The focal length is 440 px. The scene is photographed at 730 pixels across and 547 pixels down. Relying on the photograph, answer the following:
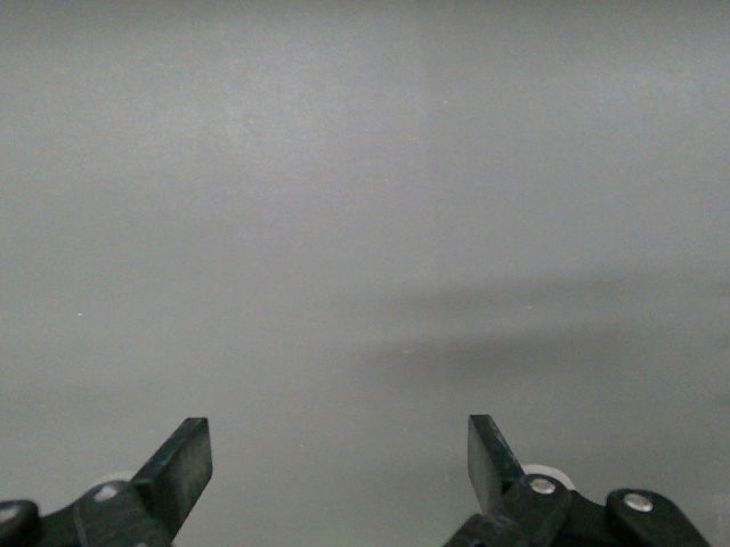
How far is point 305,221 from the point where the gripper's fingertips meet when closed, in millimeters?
379

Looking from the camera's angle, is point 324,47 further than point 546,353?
No

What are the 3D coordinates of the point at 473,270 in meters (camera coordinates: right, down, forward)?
(0.125, -0.009, 0.525)

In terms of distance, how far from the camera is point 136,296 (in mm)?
534

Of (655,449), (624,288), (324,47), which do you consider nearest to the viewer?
(324,47)

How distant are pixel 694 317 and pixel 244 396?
1.850 ft

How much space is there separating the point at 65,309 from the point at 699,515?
0.863 metres

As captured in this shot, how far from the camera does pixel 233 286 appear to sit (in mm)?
531

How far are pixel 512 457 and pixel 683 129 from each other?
0.532 meters

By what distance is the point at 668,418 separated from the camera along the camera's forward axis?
56.1cm

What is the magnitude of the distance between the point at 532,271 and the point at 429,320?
5.31 inches

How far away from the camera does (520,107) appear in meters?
0.488

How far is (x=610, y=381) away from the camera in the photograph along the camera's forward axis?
55.2 centimetres

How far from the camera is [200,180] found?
1.660 feet

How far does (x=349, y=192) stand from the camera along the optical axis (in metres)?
0.508

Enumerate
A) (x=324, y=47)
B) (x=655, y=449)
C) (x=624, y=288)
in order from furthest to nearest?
(x=655, y=449) > (x=624, y=288) > (x=324, y=47)

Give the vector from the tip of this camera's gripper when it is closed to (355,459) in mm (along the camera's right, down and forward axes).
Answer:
(-7, 175, 411)

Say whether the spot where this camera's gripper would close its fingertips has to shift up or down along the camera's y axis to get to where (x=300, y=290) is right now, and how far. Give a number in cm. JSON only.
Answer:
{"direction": "up", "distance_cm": 4.8}

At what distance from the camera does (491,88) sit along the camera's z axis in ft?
1.589

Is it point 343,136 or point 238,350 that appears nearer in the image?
point 343,136

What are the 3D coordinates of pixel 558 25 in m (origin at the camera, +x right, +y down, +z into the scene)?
(0.204, -0.272, 0.471)

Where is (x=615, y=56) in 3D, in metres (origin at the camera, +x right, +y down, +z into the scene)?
(0.269, -0.242, 0.477)

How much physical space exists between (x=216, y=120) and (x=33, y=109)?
8.06 inches

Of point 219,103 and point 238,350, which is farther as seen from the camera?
point 238,350

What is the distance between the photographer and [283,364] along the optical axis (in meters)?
0.550

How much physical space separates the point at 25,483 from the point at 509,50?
2.658 feet

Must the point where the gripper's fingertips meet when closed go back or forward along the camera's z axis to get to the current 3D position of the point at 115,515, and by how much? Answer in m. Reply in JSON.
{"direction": "back", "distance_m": 0.068}
